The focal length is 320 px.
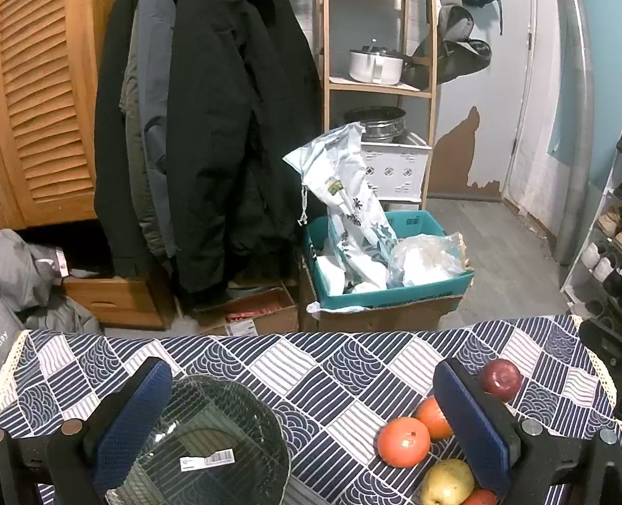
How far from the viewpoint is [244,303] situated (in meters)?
0.89

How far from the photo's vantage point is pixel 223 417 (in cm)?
37.9

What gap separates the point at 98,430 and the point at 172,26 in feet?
2.09

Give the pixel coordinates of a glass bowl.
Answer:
(205,467)

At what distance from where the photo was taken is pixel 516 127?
4.976ft

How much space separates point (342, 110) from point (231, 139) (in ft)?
1.82

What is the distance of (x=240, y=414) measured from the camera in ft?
1.22

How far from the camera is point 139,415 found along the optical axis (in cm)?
7.9

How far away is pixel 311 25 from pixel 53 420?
121.3 centimetres

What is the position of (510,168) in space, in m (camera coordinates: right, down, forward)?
(1.259, -0.540, 1.668)

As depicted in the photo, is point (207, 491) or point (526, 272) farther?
point (526, 272)

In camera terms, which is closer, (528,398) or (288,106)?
(528,398)

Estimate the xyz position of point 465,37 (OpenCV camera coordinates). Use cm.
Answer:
(44.9, -62.5, 68.0)

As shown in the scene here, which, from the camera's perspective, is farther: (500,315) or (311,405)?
(500,315)

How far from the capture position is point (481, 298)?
1.10 metres

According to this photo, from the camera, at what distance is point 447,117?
4.929 ft

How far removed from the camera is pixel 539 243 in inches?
56.52

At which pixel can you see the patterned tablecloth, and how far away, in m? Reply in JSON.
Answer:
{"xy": [334, 363], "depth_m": 0.444}

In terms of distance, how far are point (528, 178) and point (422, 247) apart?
1.46m
